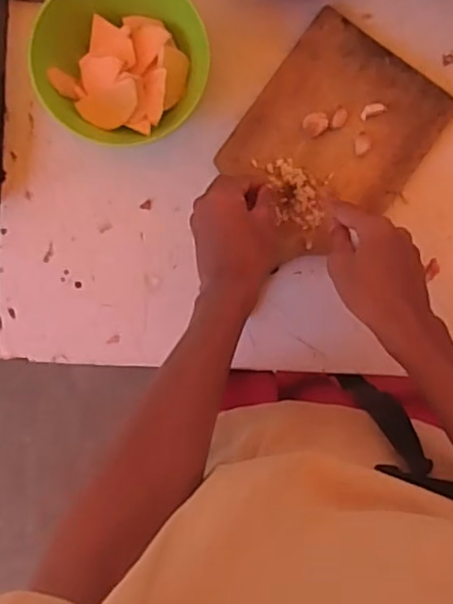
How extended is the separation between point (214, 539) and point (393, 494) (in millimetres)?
118

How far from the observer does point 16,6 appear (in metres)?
0.641

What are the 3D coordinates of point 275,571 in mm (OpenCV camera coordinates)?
(26, 134, 321)

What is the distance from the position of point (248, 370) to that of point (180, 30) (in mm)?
325

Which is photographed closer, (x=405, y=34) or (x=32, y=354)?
(x=405, y=34)

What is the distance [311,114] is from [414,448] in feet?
1.050

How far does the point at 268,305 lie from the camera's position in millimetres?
633

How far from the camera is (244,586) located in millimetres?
311

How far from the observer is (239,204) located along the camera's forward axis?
0.544 metres

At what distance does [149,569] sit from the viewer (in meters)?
0.309

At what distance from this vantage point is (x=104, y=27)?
1.939 ft

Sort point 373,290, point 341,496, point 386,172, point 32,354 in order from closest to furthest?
point 341,496 < point 373,290 < point 386,172 < point 32,354

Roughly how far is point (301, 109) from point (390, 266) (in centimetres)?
21.0

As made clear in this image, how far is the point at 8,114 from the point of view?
0.655m

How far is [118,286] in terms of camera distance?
653 millimetres

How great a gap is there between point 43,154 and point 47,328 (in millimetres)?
171

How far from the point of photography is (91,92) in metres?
0.596

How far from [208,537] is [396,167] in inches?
15.68

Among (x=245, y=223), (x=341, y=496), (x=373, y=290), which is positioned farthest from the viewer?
(x=245, y=223)

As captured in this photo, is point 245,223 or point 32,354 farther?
point 32,354

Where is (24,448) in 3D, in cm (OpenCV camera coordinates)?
(-43.3, 32.1, 149.6)

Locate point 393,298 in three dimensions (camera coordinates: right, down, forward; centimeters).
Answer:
(12.6, -0.4, 46.3)
